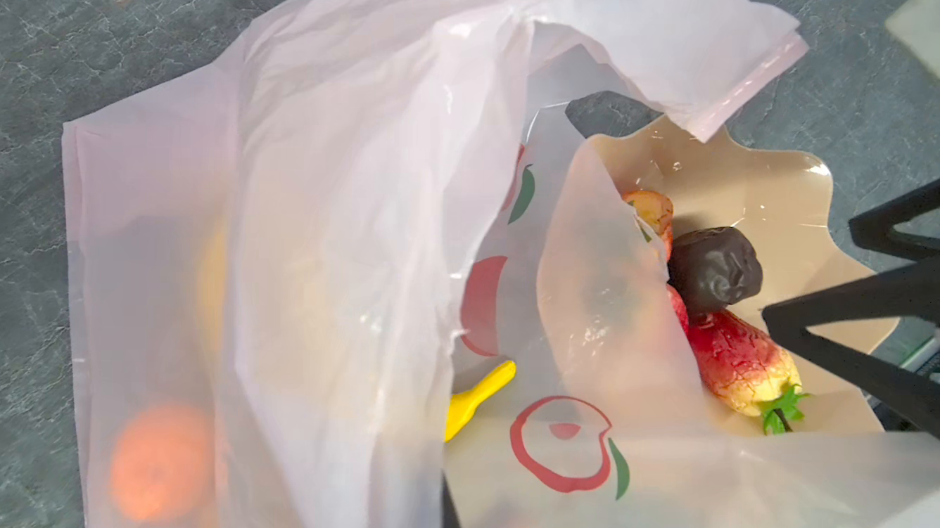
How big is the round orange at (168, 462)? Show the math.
Actual size: about 6.1 cm
Opposite edges: (112, 462), (212, 462)
Apparent size = 212 - 112 = 100 px
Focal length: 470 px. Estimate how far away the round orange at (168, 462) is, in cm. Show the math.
Depth = focal length * actual size / apparent size = 470 * 6.1 / 100 = 28.7 cm
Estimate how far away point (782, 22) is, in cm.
15.3
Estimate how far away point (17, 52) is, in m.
0.330
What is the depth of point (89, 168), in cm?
32.0
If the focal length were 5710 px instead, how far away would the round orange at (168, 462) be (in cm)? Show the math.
Depth = focal length * actual size / apparent size = 5710 * 6.1 / 100 = 348.3 cm
